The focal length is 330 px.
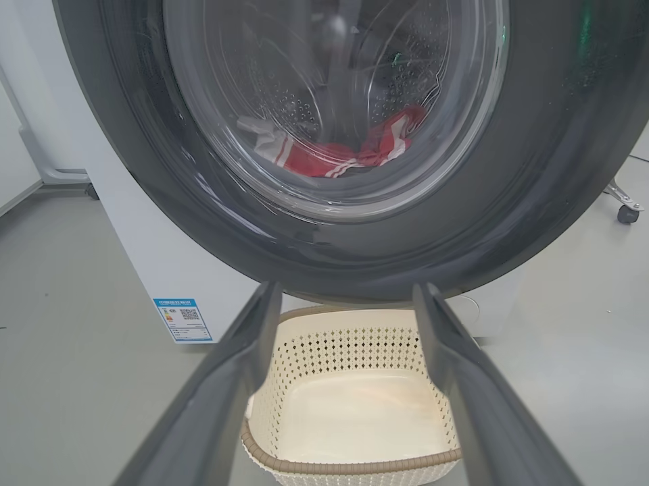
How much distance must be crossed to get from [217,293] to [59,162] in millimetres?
866

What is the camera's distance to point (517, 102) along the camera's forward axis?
30.9cm

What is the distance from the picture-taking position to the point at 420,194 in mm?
369

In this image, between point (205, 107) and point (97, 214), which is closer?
point (205, 107)

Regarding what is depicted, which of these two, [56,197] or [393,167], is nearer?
[393,167]

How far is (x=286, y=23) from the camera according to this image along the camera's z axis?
342 millimetres

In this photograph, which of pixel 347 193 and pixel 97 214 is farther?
pixel 97 214

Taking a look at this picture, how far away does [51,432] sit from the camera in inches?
17.79

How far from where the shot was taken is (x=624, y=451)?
0.43m

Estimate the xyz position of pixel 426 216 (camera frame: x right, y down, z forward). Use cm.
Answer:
(11.5, -3.0, 36.5)

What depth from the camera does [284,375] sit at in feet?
1.51

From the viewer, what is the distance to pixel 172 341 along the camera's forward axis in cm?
57.8

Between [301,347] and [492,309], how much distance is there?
0.941 ft

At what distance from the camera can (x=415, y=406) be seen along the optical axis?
0.48 metres

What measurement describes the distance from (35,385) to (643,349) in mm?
1071

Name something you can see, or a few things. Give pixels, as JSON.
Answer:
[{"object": "clothes", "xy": [332, 158]}]

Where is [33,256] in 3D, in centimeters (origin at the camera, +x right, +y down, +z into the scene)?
(-63.3, 2.9, 74.9)

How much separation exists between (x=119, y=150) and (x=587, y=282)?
93.8 cm
